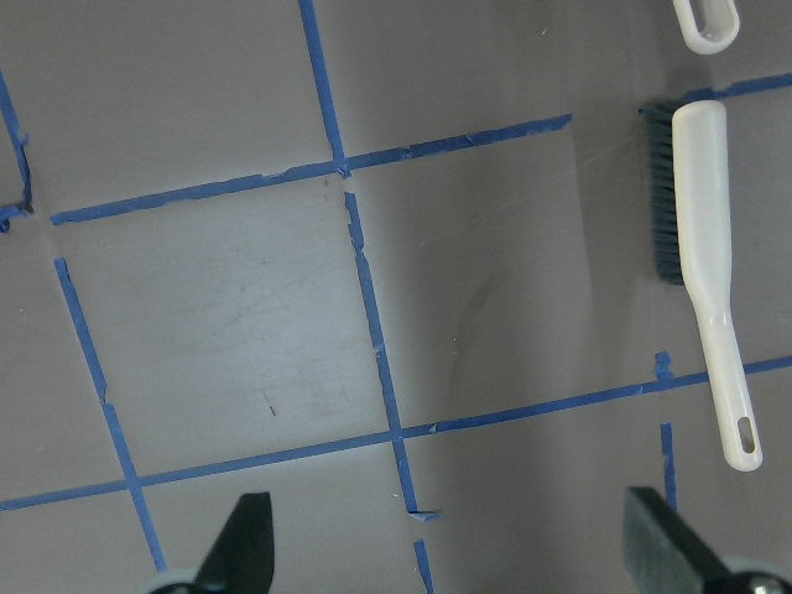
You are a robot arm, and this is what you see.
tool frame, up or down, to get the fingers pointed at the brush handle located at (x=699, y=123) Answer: up
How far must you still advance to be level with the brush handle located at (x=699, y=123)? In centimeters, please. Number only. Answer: 26.5
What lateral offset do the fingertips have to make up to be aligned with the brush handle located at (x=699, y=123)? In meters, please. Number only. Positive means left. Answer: -0.203
